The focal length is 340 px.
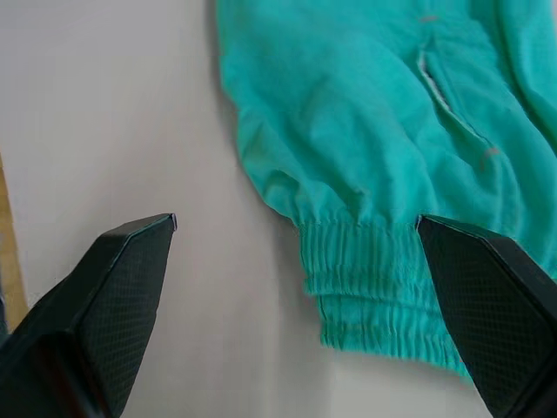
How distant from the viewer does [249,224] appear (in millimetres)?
138

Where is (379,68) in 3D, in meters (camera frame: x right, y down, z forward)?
(0.048, -0.065, 0.162)

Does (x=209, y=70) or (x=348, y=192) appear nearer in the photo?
(x=348, y=192)

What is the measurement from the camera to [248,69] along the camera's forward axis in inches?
6.42

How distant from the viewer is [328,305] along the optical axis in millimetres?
121

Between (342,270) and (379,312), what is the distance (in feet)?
0.059

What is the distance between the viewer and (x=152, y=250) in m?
0.085

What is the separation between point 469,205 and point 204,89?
0.137 m

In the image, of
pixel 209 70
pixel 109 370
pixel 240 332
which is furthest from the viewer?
pixel 209 70

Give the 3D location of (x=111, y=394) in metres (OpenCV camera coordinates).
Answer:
(-0.032, 0.036, 0.065)

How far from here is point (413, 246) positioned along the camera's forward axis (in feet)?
0.382

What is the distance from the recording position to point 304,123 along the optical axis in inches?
5.63

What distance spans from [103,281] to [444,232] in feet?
0.259

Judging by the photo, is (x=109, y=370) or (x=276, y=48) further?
(x=276, y=48)

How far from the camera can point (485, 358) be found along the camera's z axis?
0.070 meters

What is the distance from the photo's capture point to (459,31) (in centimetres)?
19.7

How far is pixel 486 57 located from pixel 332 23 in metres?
0.092

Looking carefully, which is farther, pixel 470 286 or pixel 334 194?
pixel 334 194

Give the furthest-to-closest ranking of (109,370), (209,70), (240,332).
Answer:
1. (209,70)
2. (240,332)
3. (109,370)

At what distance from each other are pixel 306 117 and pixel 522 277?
0.333 feet

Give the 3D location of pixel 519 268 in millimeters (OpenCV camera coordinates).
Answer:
(45, 12, 64)

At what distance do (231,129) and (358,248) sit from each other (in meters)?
0.085

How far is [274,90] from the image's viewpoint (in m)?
0.157
